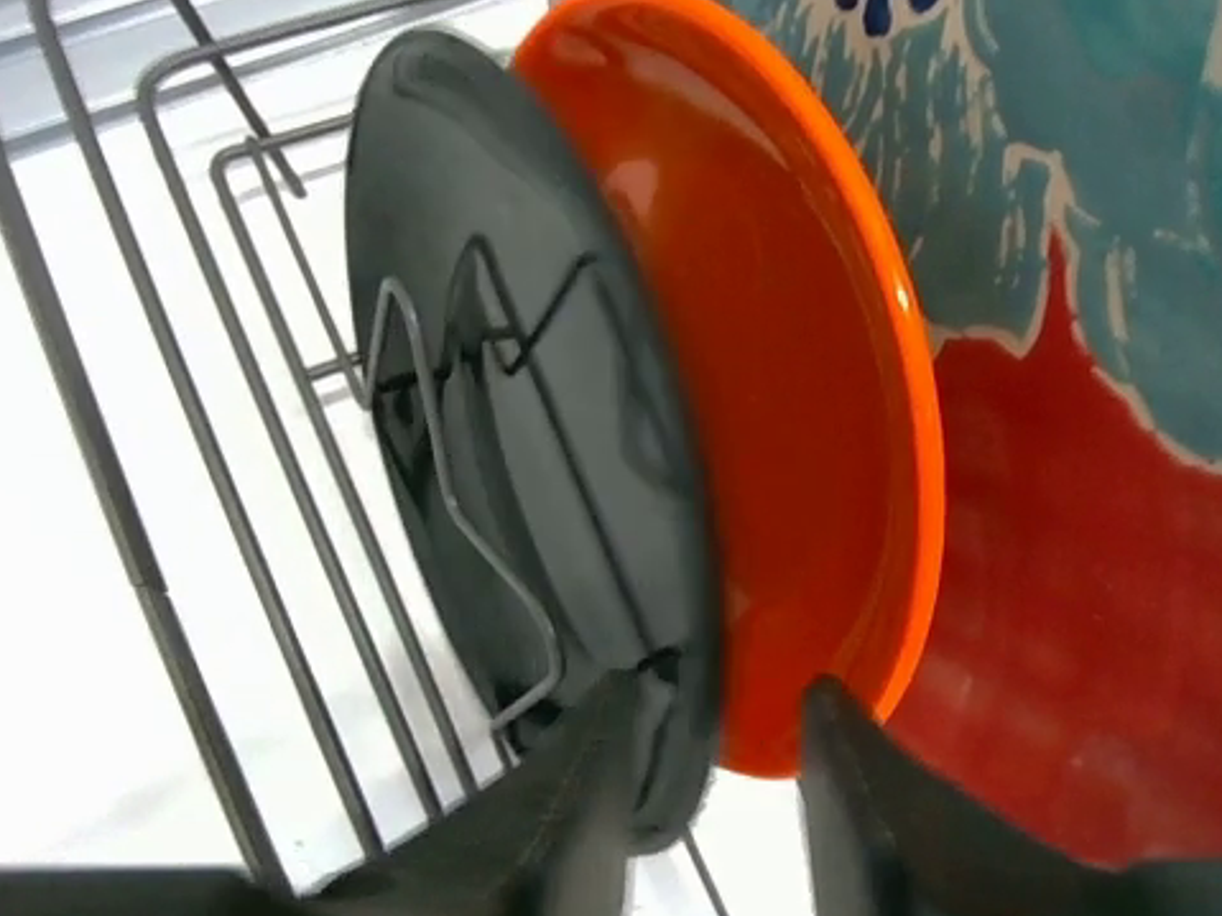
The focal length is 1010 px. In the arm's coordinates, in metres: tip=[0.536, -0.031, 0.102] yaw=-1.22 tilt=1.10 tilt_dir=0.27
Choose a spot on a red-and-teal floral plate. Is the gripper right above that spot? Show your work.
Red-and-teal floral plate: at (1205, 463)
Spot straight below the gripper: (709, 701)
Gap right in the image: about 0.061 m
Gap up in the image: about 0.028 m
Image right, in the arm's axes = (cos(yaw), sin(yaw)) = (cos(-1.22), sin(-1.22)) = (0.344, -0.939)
Image up, in the arm's axes = (-sin(yaw), cos(yaw)) = (0.939, 0.344)
Move = gap right * image right + gap up * image up = 0.061 * (0.344, -0.939) + 0.028 * (0.939, 0.344) = (0.047, -0.048) m
Goal = tip + move = (0.536, -0.031) + (0.047, -0.048) = (0.583, -0.079) m
Length of the move = sqrt(0.047^2 + (-0.048)^2) = 0.067 m
Lined up (within 0.02 m)? 0.067 >= 0.02, so no
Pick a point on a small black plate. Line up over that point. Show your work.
Small black plate: at (503, 358)
Spot straight below the gripper: (709, 701)
Gap right in the image: about -0.035 m
Gap up in the image: about 0.056 m
Image right, in the arm's axes = (cos(yaw), sin(yaw)) = (cos(-1.22), sin(-1.22)) = (0.344, -0.939)
Image up, in the arm's axes = (-sin(yaw), cos(yaw)) = (0.939, 0.344)
Move = gap right * image right + gap up * image up = -0.035 * (0.344, -0.939) + 0.056 * (0.939, 0.344) = (0.041, 0.052) m
Goal = tip + move = (0.536, -0.031) + (0.041, 0.052) = (0.577, 0.021) m
Length of the move = sqrt(0.041^2 + 0.052^2) = 0.066 m
Lined up before moving (within 0.02 m)? 0.066 >= 0.02, so no
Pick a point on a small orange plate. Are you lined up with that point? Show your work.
Small orange plate: at (784, 396)
Spot straight below the gripper: (709, 701)
Gap right in the image: about 0.011 m
Gap up in the image: about 0.048 m
Image right, in the arm's axes = (cos(yaw), sin(yaw)) = (cos(-1.22), sin(-1.22)) = (0.344, -0.939)
Image up, in the arm's axes = (-sin(yaw), cos(yaw)) = (0.939, 0.344)
Move = gap right * image right + gap up * image up = 0.011 * (0.344, -0.939) + 0.048 * (0.939, 0.344) = (0.049, 0.006) m
Goal = tip + move = (0.536, -0.031) + (0.049, 0.006) = (0.585, -0.025) m
Length of the move = sqrt(0.049^2 + 0.006^2) = 0.049 m
Lined up (within 0.02 m)? 0.049 >= 0.02, so no
